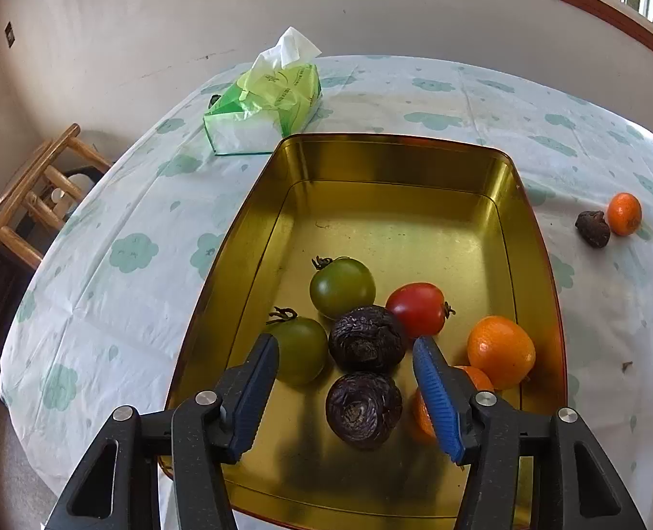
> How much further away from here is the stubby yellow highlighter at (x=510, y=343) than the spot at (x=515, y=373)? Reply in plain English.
I can't tell, because I don't see any stubby yellow highlighter.
> Any idea how far the spot at (x=428, y=263) is from the spot at (x=225, y=366)? Reply in plain English.
Just about 147 mm.
> Looking at this photo, what's the depth of the spot at (x=292, y=361)? Reply in plain English.
I'd estimate 141 mm.
> What depth would a depth sensor at the camera report for the gold tin at (x=502, y=168)? Reply in plain English.
It's about 185 mm away.
